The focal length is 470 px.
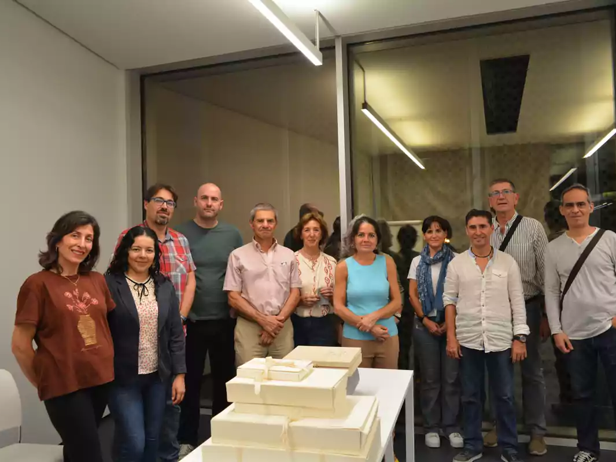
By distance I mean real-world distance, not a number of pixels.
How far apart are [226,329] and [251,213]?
0.83 meters

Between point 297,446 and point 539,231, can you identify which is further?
point 539,231

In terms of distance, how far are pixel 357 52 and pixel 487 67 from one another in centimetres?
104

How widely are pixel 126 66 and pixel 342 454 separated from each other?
158 inches

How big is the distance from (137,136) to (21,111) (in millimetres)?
1258

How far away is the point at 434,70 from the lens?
377 centimetres

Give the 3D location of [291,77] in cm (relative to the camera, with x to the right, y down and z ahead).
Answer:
(-15, -135, 417)

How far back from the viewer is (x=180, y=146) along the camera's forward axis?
4.38m

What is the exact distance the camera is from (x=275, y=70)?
421 cm

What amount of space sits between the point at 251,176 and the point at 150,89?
4.48ft

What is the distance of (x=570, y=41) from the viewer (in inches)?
137

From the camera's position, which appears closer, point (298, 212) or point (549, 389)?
point (549, 389)

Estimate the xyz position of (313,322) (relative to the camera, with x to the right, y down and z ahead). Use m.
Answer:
(0.04, 0.63, 3.25)

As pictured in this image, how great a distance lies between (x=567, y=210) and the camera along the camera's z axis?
117 inches

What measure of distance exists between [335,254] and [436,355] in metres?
1.06

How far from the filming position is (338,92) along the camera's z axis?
3841 mm

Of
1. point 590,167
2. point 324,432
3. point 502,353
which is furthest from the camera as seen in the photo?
point 590,167

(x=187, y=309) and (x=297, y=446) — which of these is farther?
(x=187, y=309)

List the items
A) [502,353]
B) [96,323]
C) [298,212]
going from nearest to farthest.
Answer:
[96,323]
[502,353]
[298,212]

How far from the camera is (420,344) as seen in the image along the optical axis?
338 centimetres

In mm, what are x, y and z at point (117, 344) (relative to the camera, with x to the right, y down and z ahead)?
(-888, 530, 2211)

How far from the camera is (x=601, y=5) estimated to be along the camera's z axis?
3.35 metres

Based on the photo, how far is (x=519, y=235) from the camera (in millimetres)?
3228
